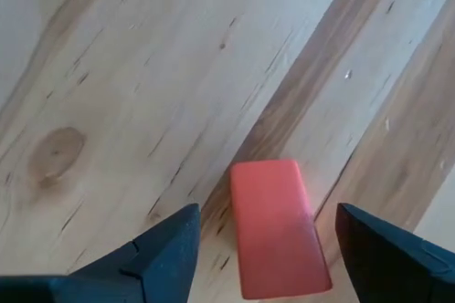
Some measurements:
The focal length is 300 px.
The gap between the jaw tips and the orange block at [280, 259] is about 17mm.
